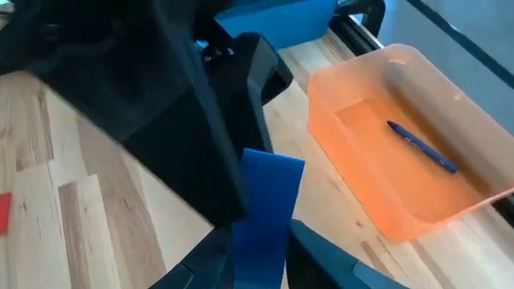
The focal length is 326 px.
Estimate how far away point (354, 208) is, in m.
0.33
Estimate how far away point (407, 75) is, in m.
0.36
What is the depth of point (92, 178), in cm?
36.2
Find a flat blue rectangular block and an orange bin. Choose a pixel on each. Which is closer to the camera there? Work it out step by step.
Flat blue rectangular block: pixel (263, 213), depth ≈ 9.8 cm
Orange bin: pixel (427, 169), depth ≈ 34.5 cm
Compare the depths: 9.8 < 34.5
Answer: flat blue rectangular block
